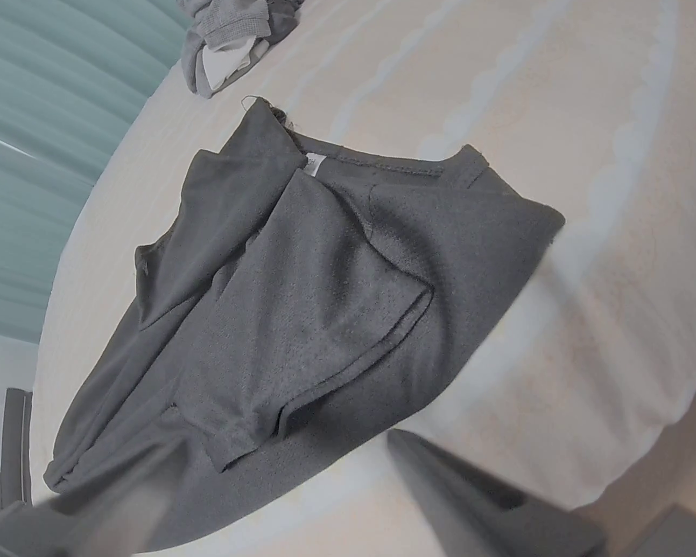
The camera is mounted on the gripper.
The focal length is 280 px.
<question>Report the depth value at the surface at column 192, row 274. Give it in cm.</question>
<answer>approx. 18 centimeters</answer>
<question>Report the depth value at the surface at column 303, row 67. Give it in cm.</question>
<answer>approx. 23 centimeters</answer>
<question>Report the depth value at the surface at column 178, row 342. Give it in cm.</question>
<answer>approx. 18 centimeters</answer>
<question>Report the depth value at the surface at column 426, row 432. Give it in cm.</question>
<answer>approx. 10 centimeters</answer>
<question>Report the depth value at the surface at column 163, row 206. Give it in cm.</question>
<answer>approx. 29 centimeters</answer>
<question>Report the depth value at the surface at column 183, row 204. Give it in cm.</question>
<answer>approx. 21 centimeters</answer>
